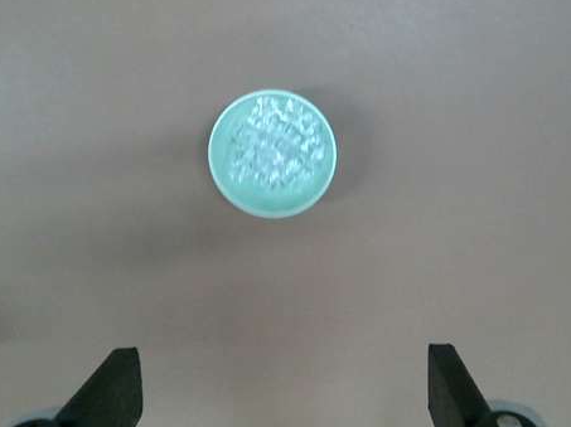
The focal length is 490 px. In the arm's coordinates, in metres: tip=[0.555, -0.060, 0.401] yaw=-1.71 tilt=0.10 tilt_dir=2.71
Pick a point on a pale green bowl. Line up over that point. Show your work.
Pale green bowl: at (284, 200)
Spot straight below the gripper: (313, 159)
Offset right in the image ≈ -0.033 m
Offset up in the image ≈ -0.045 m
Image right, in the arm's axes = (cos(yaw), sin(yaw)) = (cos(-1.71), sin(-1.71)) = (-0.139, -0.990)
Image up, in the arm's axes = (-sin(yaw), cos(yaw)) = (0.990, -0.139)
Move = offset right · image right + offset up · image up = -0.033 · (-0.139, -0.990) + (-0.045) · (0.990, -0.139) = (-0.040, 0.039) m
New position = tip + move = (0.555, -0.060) + (-0.040, 0.039) = (0.515, -0.021) m
Length of the move = √((-0.040)² + 0.039²) = 0.056 m
Lined up to begin with (within 0.02 m)? 0.056 ≥ 0.02, so no
